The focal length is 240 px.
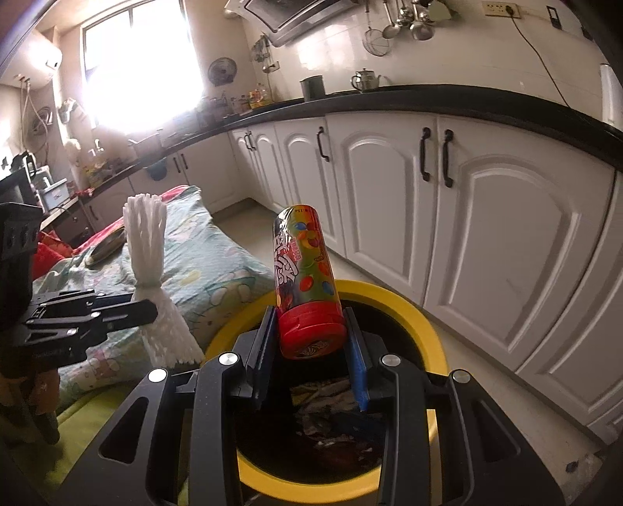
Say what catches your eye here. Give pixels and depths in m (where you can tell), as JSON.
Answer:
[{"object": "metal plate", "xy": [106, 245]}, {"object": "red-capped candy tube", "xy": [304, 280], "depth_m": 0.112}]

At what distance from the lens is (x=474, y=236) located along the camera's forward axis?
17.42 inches

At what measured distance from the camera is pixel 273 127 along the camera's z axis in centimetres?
99.6

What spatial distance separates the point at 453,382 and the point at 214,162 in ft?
6.243

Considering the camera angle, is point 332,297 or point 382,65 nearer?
point 332,297

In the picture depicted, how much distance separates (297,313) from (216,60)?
2.565m

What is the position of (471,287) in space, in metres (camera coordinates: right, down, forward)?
(0.414, 0.082, 0.507)

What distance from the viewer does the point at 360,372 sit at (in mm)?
75

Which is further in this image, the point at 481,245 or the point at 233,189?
the point at 233,189

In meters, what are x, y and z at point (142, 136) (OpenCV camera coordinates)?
(-1.530, -1.092, 1.583)

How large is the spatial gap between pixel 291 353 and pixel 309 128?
33.18 inches

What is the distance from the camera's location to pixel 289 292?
11.2cm

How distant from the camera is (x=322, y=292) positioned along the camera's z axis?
0.109 m

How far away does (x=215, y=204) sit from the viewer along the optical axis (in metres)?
1.764

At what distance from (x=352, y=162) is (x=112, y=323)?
2.346 feet

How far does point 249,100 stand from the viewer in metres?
1.867

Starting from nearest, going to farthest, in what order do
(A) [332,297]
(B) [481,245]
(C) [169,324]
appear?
(A) [332,297]
(C) [169,324]
(B) [481,245]

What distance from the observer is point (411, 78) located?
811mm
